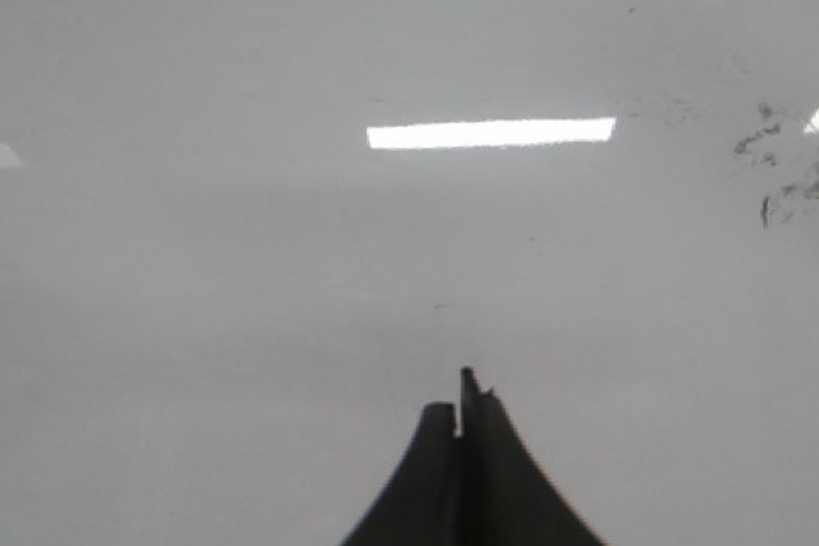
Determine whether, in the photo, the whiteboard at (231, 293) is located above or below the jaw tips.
above
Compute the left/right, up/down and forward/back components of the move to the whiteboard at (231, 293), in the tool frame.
left: 4.3 in, down: 2.7 in, forward: 8.8 in
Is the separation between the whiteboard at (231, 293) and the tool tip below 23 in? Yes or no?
yes
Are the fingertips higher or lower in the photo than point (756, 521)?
higher
